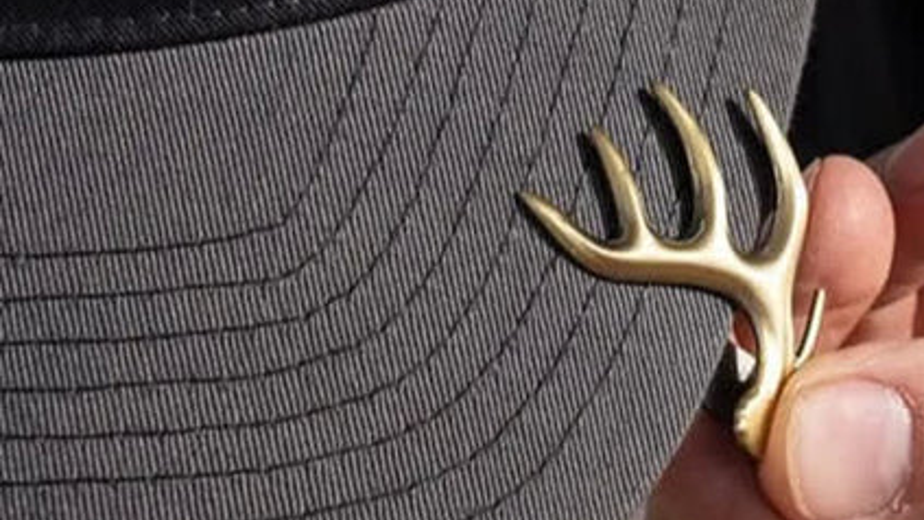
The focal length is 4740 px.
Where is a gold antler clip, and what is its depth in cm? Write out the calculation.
Position in the image: (708, 252)
Endpoints: (599, 130), (796, 365)
Apparent size = sqrt((796 - 599)^2 + (365 - 130)^2) = 307 px
Actual size: about 3.6 cm
Depth = focal length * actual size / apparent size = 4740 * 3.6 / 307 = 55.6 cm
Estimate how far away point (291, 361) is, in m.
0.547
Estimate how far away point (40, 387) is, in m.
0.545
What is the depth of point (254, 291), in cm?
54.9
